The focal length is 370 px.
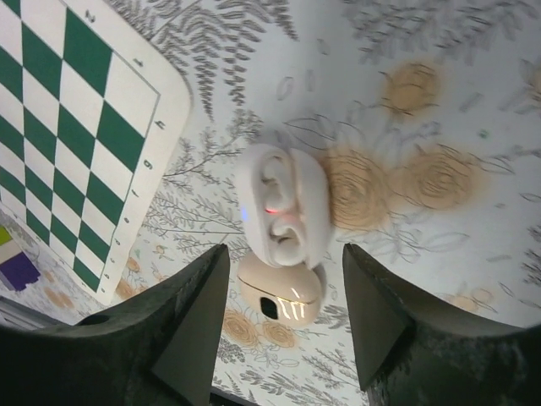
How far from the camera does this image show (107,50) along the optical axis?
213 mm

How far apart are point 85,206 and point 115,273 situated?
7.7 centimetres

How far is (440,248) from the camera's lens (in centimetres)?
16.4

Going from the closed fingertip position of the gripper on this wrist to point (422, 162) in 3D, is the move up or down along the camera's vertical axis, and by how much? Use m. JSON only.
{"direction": "up", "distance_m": 0.037}

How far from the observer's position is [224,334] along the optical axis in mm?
312

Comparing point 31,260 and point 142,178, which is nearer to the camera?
point 142,178

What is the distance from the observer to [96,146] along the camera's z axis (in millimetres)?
268

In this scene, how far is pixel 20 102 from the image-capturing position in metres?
0.294

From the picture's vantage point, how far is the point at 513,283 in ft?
0.504

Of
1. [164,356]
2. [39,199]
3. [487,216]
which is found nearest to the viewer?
[164,356]

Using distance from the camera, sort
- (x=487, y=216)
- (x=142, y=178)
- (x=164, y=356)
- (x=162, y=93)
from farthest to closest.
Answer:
(x=142, y=178)
(x=162, y=93)
(x=487, y=216)
(x=164, y=356)

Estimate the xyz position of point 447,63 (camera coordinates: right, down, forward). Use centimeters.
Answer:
(6.3, -4.9, 12.7)

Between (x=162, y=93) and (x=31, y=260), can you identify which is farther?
(x=31, y=260)

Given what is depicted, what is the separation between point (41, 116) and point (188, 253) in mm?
154

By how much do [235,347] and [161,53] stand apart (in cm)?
23.7

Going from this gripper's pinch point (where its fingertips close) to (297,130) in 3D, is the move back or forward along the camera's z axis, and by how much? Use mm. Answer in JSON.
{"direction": "forward", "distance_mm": 25}

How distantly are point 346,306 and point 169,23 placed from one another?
181mm

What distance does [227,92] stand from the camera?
18.4 cm

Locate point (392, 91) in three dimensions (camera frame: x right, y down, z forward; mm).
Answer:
(48, -44, 142)

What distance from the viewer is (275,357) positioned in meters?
0.288

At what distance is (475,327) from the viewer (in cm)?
6.3

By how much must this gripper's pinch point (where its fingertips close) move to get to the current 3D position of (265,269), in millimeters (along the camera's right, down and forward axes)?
(-8, 17, 56)

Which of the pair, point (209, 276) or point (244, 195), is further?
point (244, 195)

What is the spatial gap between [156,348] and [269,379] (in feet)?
0.892

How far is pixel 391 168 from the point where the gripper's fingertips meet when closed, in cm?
5.9

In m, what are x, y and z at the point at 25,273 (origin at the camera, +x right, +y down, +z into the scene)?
(-0.318, 0.092, 0.485)

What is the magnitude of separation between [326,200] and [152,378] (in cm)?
12.7
